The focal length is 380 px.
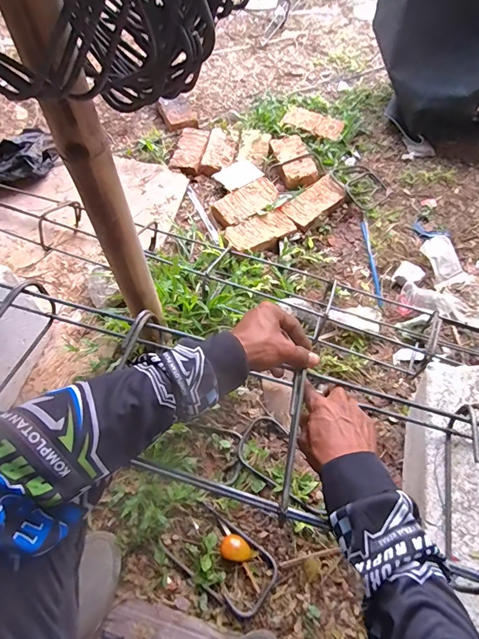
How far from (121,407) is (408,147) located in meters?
1.05

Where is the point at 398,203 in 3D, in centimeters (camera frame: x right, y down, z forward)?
(39.7, -29.0, 95.4)

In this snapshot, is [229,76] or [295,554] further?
[229,76]

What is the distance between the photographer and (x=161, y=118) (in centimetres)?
111.4

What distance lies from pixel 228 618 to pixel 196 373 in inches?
17.78

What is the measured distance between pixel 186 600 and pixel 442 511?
1.317 feet

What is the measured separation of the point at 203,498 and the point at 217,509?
0.03 m

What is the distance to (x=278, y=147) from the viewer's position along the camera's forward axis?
103.0 cm

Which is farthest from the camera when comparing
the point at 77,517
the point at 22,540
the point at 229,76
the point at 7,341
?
the point at 229,76

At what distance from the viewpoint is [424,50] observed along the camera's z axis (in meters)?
0.90

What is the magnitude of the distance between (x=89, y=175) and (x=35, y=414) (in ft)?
0.87

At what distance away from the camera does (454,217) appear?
0.92m

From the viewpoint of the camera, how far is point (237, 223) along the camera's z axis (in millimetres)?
906

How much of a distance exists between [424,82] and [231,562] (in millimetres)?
1108

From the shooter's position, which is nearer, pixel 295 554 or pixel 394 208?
pixel 295 554

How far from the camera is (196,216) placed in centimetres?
95.5

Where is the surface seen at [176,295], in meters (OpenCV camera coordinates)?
(-0.125, -0.048, 0.760)

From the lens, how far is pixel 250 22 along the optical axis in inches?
55.53

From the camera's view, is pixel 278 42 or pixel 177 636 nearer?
pixel 177 636

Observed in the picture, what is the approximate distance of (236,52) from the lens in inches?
51.18

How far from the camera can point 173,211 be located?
0.96 meters

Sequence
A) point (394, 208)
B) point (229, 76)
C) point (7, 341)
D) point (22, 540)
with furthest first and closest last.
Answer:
1. point (229, 76)
2. point (394, 208)
3. point (7, 341)
4. point (22, 540)

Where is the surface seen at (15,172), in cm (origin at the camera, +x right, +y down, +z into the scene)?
(-58.0, -38.1, 99.3)
